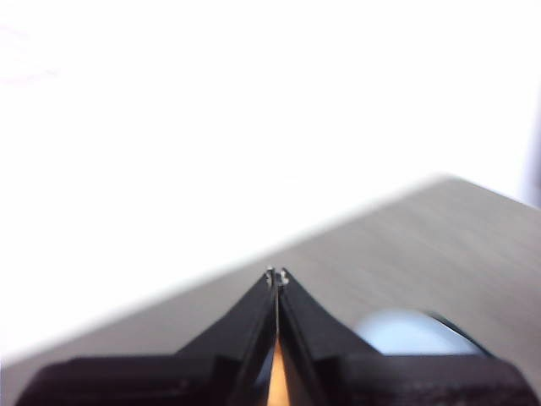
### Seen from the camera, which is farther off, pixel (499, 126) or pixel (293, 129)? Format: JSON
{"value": "pixel (499, 126)"}

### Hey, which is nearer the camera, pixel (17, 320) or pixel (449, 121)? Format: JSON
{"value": "pixel (17, 320)"}

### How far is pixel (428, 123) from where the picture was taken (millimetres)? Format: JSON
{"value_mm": 1073}

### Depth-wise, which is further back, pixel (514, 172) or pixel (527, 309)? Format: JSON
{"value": "pixel (514, 172)"}

